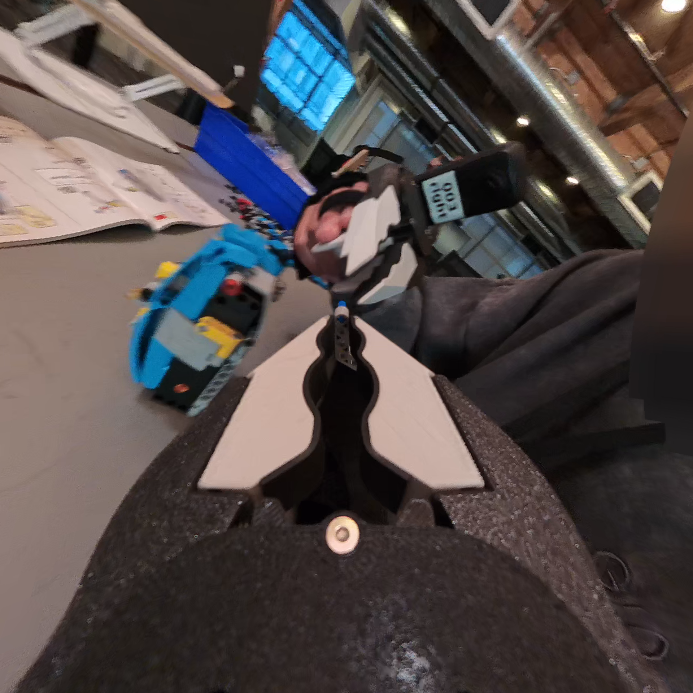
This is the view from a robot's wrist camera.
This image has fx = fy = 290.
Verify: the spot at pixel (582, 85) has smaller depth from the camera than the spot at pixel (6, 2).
nope

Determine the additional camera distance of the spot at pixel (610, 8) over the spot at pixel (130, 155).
approx. 1.63m

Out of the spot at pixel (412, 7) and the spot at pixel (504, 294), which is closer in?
the spot at pixel (504, 294)

